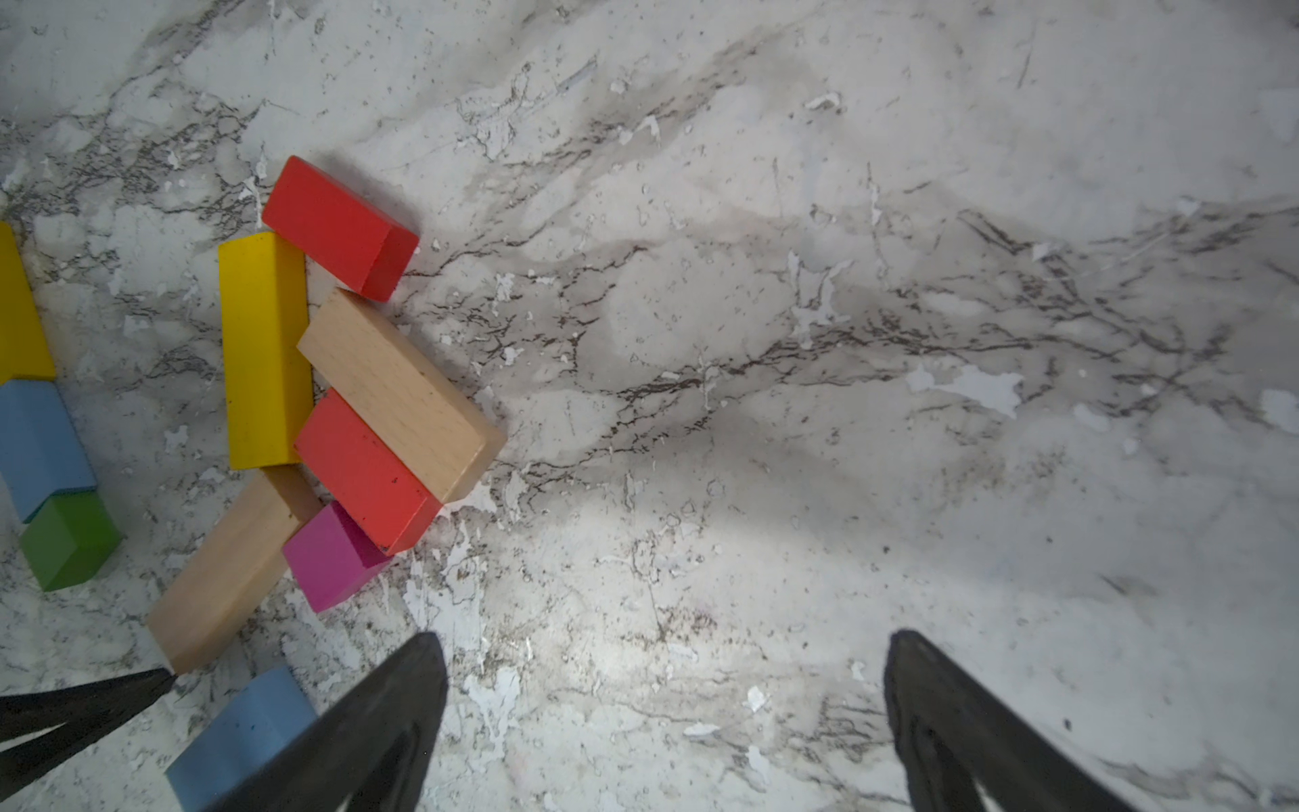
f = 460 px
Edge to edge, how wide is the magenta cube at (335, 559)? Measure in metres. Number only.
0.033

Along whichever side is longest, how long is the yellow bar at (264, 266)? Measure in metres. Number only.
0.090

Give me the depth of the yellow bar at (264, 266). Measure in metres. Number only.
0.191

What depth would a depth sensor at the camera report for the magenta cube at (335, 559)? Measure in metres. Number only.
0.179

